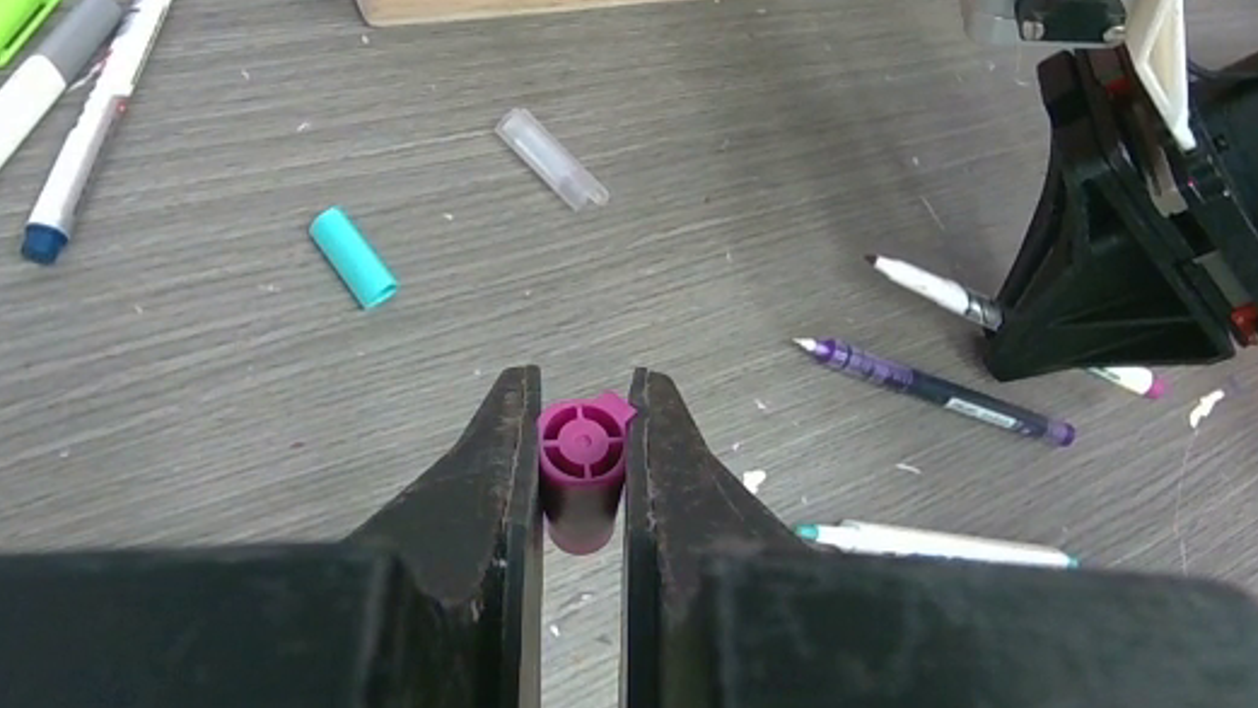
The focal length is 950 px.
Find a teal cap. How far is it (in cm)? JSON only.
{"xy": [339, 240], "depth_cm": 28.0}
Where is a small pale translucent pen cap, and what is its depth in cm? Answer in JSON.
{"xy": [522, 131], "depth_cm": 32.4}
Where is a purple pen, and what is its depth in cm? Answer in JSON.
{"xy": [834, 354], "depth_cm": 33.3}
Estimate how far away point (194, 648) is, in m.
0.03
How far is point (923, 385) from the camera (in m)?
0.34
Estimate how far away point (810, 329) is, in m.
0.34
